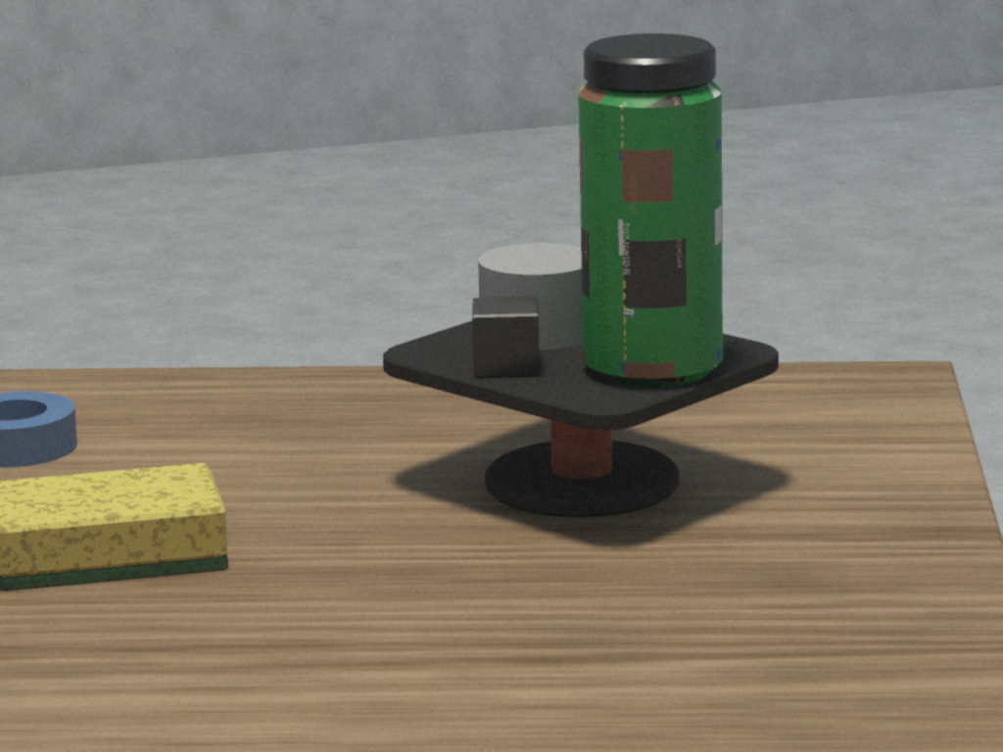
**Question:** So how far away from us is the block seen at 505,337 in this picture in feet? No need to be exact.
**Answer:** about 5 feet

**Question:** Tell which is farther away: the point at 572,92 or the point at 478,374.
**Answer:** the point at 572,92

**Question:** Work out how far the point at 114,570 is from the camera's viewpoint. (in feet) No need to be exact.
**Answer:** about 5 feet

**Question:** Compute the depth of the jar seen at 650,210 in camera coordinates. (in feet) No need to be exact.
**Answer:** about 5 feet

